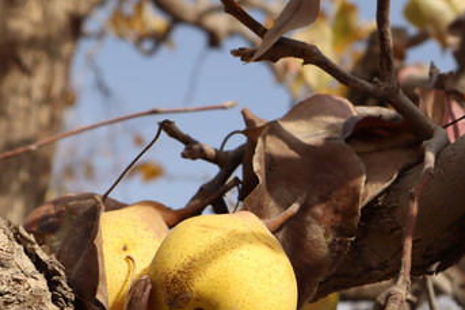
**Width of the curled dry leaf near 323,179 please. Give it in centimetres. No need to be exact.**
6 cm

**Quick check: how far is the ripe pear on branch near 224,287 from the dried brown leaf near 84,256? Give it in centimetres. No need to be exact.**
6 cm

